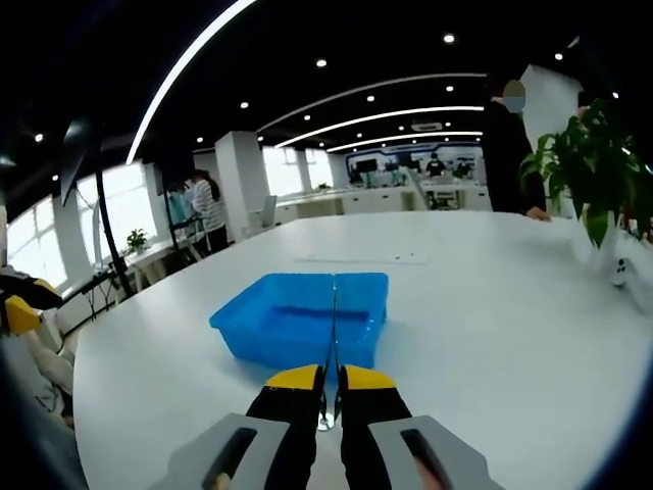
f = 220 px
depth at the spot at pixel (255, 265) (millimeters): 518
depth excess of the spot at pixel (247, 206) over the spot at pixel (287, 308) (millimeters): 3377
dist the spot at pixel (255, 265) to the spot at pixel (247, 206) (millimeters): 3553
farther item, the spot at pixel (379, 142) vs the spot at pixel (380, 249): spot at pixel (379, 142)
the spot at pixel (225, 387) camera depth (millimeters): 170
the spot at pixel (306, 243) z-depth (millimeters): 635
